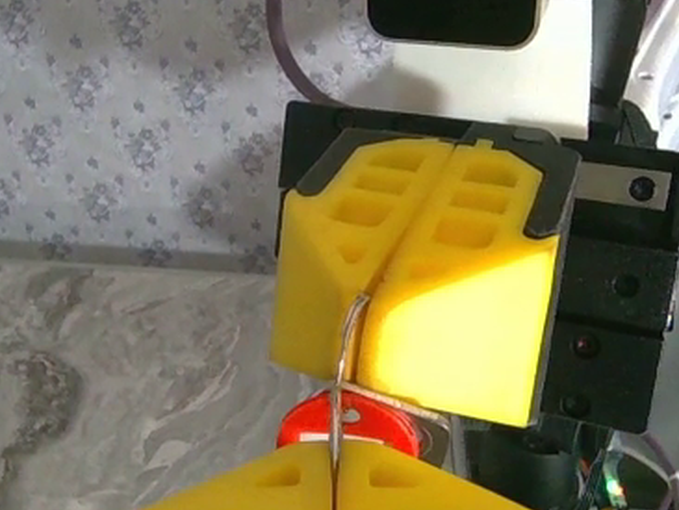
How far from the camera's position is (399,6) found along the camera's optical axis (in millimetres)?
169

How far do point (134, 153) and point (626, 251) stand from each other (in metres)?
0.655

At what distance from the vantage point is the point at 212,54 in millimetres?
693

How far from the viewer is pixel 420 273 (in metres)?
0.111

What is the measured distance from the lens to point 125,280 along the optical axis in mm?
711

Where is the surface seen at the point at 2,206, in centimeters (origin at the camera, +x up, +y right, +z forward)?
(5.4, -37.7, 80.0)

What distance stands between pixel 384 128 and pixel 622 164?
0.058 metres

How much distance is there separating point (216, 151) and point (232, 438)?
320 millimetres

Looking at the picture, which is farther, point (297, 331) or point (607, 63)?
point (607, 63)

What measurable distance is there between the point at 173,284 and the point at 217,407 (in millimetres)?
178

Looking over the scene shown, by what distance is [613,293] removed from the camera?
0.173m

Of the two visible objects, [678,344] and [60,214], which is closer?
[678,344]

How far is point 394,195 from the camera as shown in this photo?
13.5cm

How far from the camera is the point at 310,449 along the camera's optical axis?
8.7 cm

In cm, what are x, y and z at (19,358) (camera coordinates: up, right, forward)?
(-8.7, -26.9, 60.8)

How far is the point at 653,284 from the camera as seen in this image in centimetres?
17.1
